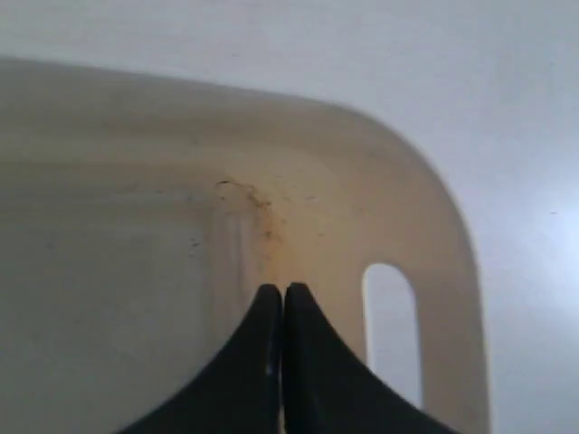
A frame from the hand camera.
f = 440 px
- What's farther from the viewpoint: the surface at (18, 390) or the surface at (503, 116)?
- The surface at (503, 116).
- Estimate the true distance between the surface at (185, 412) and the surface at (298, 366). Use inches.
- 1.2 in.
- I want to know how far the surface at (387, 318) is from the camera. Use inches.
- 10.9 in.
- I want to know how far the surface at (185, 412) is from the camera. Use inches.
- 2.6 in.
